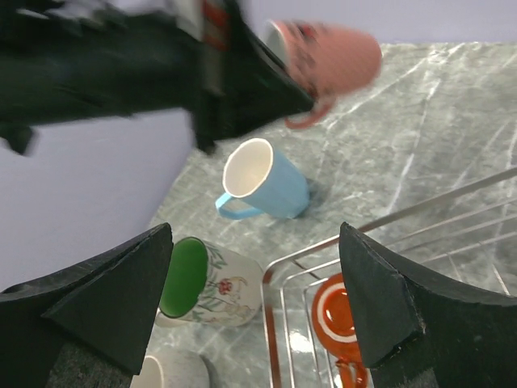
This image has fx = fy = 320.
In reality, the light blue cup at pixel (279,194) is 11 centimeters wide.
From where the picture was taken, the light blue cup at pixel (279,194) is about 40 centimeters away.
